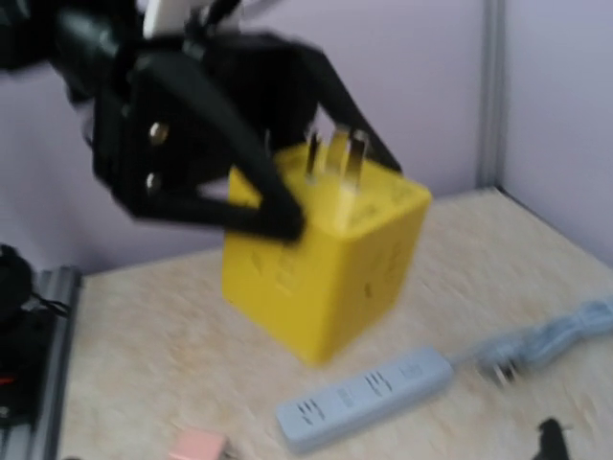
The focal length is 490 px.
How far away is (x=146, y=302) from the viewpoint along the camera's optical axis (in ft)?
2.066

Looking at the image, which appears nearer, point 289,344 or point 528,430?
point 289,344

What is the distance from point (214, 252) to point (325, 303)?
0.581 meters

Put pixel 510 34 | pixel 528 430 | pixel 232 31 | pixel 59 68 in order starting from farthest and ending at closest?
1. pixel 510 34
2. pixel 528 430
3. pixel 59 68
4. pixel 232 31

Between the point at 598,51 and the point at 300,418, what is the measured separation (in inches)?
23.01

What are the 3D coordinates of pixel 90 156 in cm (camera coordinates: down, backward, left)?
(-10.6, -66.6, 30.3)

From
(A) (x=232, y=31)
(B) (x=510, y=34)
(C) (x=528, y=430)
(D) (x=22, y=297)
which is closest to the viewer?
(A) (x=232, y=31)

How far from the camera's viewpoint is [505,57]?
29.77 inches

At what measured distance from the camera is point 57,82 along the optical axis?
0.604m

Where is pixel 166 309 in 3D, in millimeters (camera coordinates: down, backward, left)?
(102, -615, 175)

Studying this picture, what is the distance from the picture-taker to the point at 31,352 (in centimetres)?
52.6

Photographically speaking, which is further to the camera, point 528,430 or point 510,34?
point 510,34

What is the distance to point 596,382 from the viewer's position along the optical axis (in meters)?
0.441

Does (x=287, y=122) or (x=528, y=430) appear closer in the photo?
(x=287, y=122)

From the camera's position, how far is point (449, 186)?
87.4 centimetres

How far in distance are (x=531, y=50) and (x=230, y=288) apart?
0.699 meters

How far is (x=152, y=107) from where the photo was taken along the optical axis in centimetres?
16.4

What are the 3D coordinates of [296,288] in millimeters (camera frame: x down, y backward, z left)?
(21, -171, 2)

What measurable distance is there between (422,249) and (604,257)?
0.274 m

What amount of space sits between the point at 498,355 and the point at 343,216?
37.9cm

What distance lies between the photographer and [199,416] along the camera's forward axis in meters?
0.458

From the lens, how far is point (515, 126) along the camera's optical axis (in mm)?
783

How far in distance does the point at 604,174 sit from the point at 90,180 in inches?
28.93
